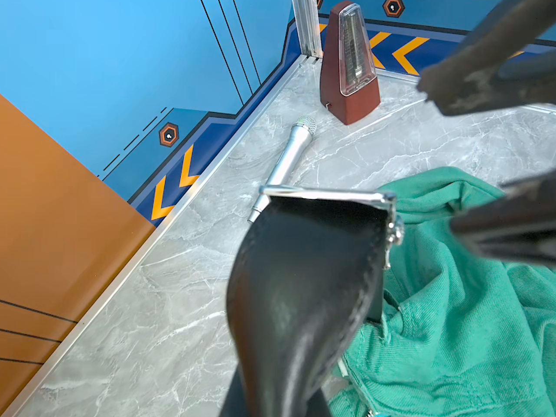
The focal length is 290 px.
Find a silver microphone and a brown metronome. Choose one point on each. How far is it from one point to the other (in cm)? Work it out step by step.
Silver microphone: at (303, 129), depth ≈ 57.6 cm
Brown metronome: at (349, 91), depth ≈ 56.7 cm
Gap in the image plane ≈ 11.3 cm
Depth gap = 57.6 − 56.7 = 0.9 cm
Distance = √(gap in the image plane² + depth gap²) = √(11.3² + 0.9²) = 11.3 cm
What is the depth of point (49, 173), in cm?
41.5
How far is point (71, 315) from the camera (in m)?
0.518
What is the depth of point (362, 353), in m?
0.283
